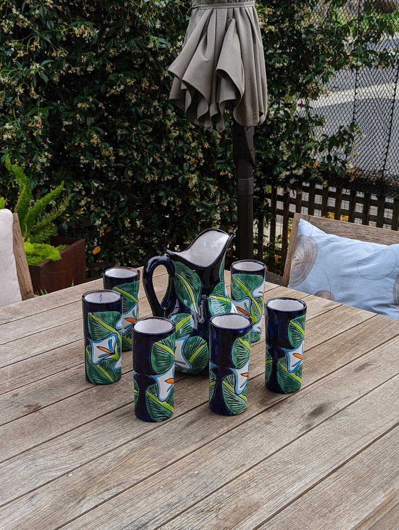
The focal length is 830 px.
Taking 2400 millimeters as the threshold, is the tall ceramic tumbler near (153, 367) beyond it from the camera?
nope
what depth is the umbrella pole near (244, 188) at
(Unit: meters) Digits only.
2.632
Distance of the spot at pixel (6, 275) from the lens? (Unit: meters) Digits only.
1.917
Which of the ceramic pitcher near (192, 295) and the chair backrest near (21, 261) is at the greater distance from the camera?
chair backrest
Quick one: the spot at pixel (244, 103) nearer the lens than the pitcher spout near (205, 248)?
nope
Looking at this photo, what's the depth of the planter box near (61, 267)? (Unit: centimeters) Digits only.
261.3
